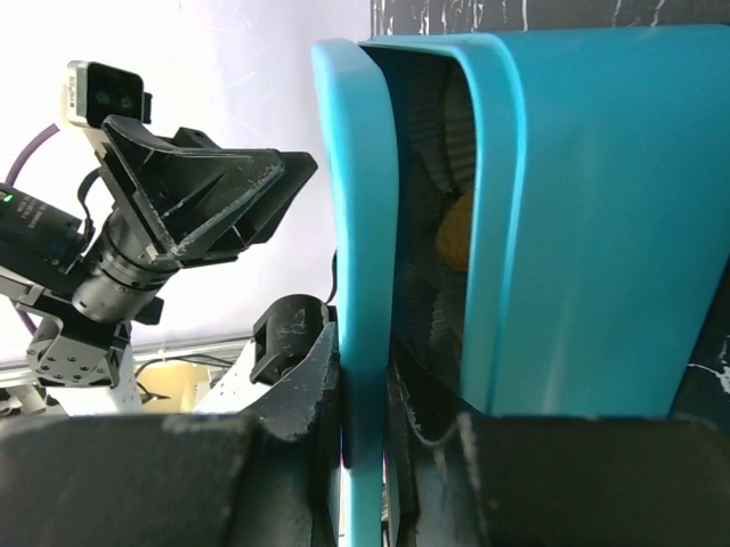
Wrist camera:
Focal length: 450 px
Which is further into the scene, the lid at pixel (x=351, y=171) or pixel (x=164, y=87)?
Pixel (x=164, y=87)

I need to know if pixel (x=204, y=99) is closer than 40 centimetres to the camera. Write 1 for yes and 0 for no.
0

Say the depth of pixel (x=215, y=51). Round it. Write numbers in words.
Fifty-four centimetres

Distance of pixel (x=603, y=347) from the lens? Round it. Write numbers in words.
Ten centimetres

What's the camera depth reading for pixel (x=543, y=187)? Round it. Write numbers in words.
Eight centimetres

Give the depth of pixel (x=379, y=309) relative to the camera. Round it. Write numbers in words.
Ten centimetres

